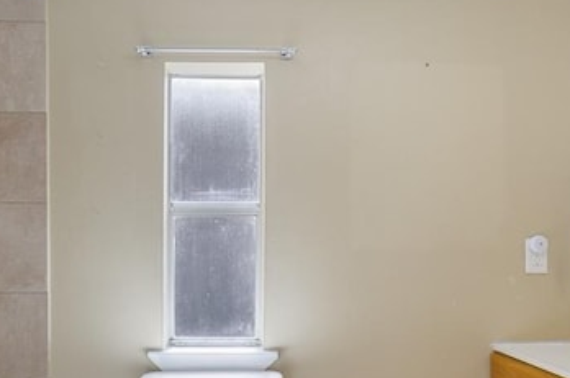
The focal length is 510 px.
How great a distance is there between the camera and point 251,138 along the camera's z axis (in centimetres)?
190

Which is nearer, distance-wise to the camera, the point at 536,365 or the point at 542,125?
the point at 536,365

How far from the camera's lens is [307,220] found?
1.76 m

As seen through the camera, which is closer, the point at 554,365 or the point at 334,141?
the point at 554,365

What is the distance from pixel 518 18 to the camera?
1.93 metres

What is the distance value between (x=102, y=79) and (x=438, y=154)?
119cm

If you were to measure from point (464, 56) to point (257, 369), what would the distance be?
1.30 meters

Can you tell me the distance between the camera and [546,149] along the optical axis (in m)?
1.89

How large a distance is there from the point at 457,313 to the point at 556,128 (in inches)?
29.3

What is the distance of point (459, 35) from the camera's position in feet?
6.23

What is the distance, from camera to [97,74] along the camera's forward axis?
5.72 feet

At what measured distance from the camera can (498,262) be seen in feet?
5.97

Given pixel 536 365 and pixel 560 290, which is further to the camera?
pixel 560 290

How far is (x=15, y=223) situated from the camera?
166cm

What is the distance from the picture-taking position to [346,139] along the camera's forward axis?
5.94ft

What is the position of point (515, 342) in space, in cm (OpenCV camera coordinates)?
(81, 55, 179)

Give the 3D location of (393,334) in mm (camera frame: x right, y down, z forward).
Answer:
(378, 512, 1751)

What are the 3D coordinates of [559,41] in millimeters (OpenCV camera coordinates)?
(965, -509, 1939)

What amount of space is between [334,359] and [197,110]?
1021mm

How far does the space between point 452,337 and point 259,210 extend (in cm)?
81

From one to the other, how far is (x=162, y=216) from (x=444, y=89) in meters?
1.08
